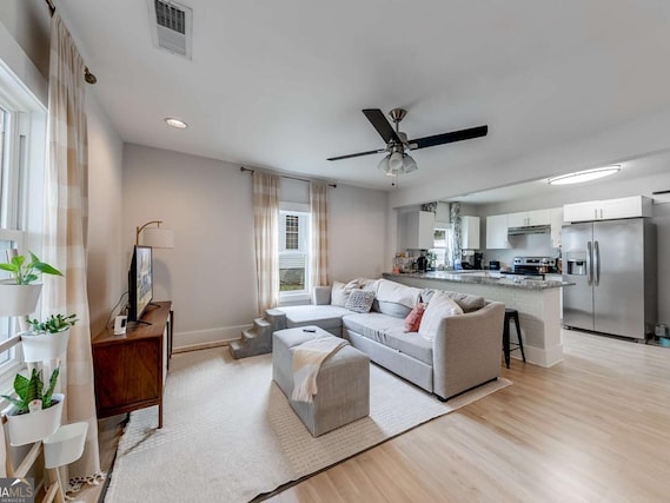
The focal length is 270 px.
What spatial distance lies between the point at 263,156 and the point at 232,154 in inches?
16.0

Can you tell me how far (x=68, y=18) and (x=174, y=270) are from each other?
2655mm

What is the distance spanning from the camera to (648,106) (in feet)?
7.20

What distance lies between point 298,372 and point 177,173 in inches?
120

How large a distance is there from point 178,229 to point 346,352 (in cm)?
281

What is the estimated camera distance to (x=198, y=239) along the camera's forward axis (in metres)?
3.70

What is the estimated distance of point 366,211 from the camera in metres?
5.20

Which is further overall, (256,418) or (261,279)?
(261,279)

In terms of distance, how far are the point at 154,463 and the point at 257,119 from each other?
9.17 ft

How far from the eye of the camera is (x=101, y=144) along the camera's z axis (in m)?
2.42

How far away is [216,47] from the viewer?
1.68m

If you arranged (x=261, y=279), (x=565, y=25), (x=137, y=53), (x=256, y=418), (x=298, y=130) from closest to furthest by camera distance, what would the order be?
(x=565, y=25)
(x=137, y=53)
(x=256, y=418)
(x=298, y=130)
(x=261, y=279)

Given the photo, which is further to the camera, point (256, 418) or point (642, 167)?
point (642, 167)

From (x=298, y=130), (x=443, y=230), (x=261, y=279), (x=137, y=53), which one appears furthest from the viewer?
(x=443, y=230)

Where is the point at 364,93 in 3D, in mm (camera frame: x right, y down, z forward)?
(234, -1256, 2124)

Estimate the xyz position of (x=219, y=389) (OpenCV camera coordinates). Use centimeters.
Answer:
(-112, 133, 259)

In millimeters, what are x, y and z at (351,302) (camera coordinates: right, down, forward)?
(249, 765, 4055)

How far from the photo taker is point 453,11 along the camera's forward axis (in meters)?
1.39

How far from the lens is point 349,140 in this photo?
9.95 ft

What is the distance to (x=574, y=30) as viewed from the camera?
1.50 meters

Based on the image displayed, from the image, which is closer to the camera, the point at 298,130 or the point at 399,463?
the point at 399,463

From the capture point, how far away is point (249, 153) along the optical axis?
3.51 metres

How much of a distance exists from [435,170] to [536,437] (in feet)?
10.8
